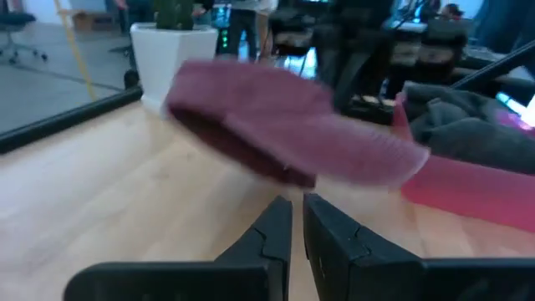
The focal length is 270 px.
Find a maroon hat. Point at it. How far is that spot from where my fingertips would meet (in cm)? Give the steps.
Where the fingertips would meet: at (294, 200), depth ≈ 11.0 cm
Maroon hat: at (255, 109), depth ≈ 17.5 cm
Ahead = object depth − fingertip depth = 17.5 − 11.0 = 6.5 cm
Right of the fingertips ≈ -1.9 cm
Down from the fingertips ≈ -4.7 cm
Total distance = √(ahead² + right² + down²) = √(6.5² + (-1.9)² + (-4.7)²) = 8.2 cm
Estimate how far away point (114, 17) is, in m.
4.309
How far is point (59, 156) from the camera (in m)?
0.344
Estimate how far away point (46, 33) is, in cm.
416.3
